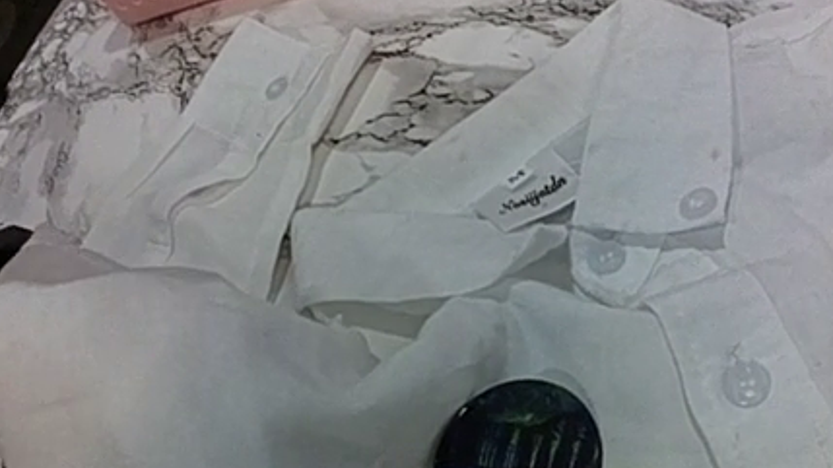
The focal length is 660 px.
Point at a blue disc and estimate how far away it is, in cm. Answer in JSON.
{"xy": [519, 453], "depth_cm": 16.5}
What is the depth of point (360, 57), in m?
0.261
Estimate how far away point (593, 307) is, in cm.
18.0
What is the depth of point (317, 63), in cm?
26.2
